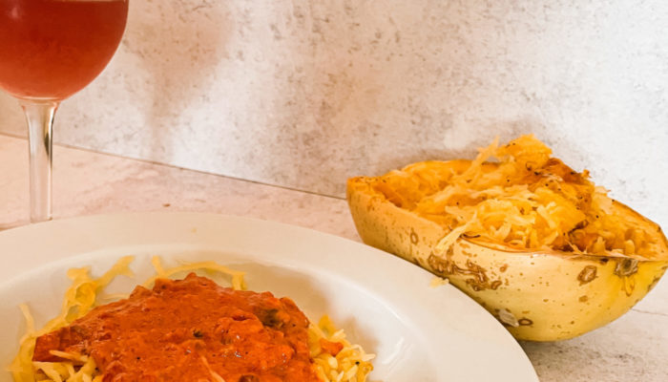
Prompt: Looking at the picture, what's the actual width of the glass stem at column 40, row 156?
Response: 1.1 centimeters

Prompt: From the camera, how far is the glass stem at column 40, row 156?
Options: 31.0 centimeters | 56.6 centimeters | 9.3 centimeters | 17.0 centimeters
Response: 56.6 centimeters

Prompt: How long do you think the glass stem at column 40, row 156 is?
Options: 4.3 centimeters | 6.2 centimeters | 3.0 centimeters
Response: 6.2 centimeters

